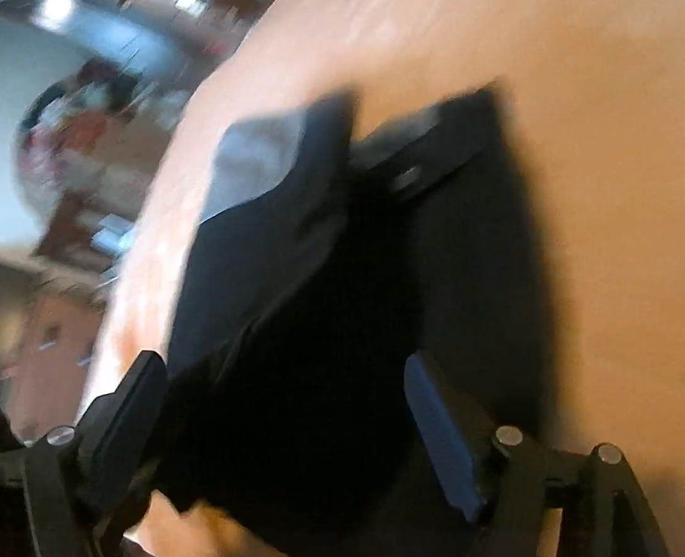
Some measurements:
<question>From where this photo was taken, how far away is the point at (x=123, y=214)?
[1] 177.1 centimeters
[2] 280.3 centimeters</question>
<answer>[1] 177.1 centimeters</answer>
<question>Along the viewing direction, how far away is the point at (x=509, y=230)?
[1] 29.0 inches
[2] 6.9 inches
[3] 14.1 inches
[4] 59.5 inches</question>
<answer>[2] 6.9 inches</answer>
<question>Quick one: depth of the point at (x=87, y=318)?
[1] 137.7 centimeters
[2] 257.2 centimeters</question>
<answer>[1] 137.7 centimeters</answer>
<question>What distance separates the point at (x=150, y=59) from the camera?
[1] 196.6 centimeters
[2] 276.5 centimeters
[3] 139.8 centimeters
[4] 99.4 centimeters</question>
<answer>[1] 196.6 centimeters</answer>
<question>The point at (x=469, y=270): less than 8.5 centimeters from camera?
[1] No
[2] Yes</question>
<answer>[1] No</answer>
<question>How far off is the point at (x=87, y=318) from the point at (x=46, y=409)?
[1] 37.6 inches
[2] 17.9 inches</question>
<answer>[2] 17.9 inches</answer>
